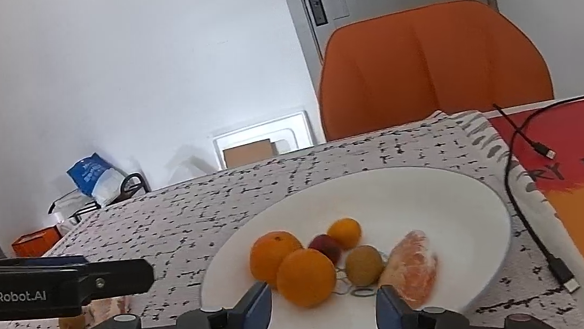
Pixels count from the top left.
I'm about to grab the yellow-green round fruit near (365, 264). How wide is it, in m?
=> 0.025 metres
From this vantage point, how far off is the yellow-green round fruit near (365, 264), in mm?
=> 251 millimetres
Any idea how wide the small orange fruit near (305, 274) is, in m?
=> 0.037 metres
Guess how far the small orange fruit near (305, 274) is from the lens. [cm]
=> 24.0 centimetres
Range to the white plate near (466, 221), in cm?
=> 26.0 centimetres
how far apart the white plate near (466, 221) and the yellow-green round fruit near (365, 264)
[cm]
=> 7.6 centimetres
